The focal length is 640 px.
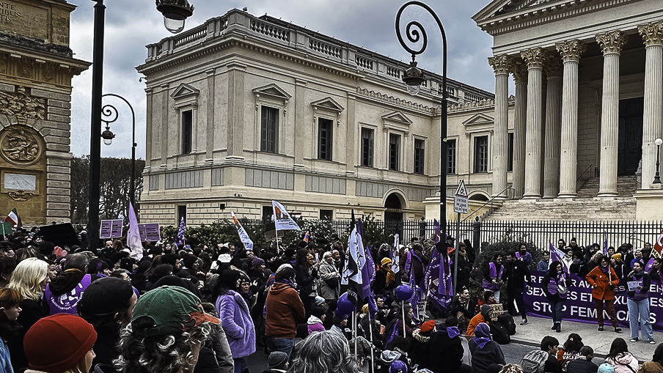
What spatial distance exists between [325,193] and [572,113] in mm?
17256

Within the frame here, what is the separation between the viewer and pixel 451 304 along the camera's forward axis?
13.4m

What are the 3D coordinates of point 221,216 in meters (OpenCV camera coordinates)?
(-6.10, 1.87, 38.46)

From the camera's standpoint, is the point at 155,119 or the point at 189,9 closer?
the point at 189,9

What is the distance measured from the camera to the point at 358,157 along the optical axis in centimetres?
4406

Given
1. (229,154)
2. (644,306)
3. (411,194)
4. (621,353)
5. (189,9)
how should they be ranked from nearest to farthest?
(621,353), (189,9), (644,306), (229,154), (411,194)

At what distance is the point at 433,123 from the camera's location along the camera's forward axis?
4880cm

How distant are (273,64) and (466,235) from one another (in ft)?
58.4

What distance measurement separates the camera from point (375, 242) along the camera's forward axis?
95.8 ft

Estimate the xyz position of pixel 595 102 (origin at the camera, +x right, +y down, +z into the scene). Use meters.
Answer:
(15.23, -4.80, 35.26)

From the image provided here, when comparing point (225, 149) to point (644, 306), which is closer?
point (644, 306)

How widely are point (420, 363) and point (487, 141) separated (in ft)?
125

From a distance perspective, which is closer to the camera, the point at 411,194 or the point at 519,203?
the point at 519,203

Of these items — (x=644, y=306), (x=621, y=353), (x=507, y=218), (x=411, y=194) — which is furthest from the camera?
(x=411, y=194)

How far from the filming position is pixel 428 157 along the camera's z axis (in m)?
48.4

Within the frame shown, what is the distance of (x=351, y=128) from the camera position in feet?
144

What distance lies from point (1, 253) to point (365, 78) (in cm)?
3952

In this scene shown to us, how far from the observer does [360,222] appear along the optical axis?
16037 mm

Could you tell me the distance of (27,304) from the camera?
19.3 feet

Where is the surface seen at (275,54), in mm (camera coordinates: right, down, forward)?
(-3050, -7841, 40273)

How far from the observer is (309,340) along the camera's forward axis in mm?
3128

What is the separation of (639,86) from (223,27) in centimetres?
2444

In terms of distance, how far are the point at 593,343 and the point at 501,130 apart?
2247cm
